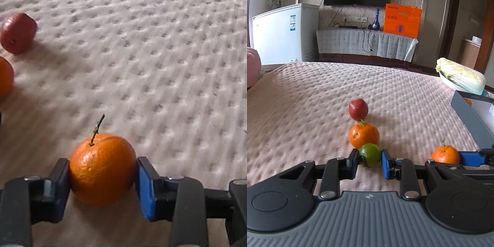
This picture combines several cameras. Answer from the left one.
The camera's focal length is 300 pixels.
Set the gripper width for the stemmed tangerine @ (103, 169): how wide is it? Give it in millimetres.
Probably around 31 mm.
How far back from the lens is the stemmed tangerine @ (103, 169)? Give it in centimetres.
Roughly 12.7 cm from the viewpoint.
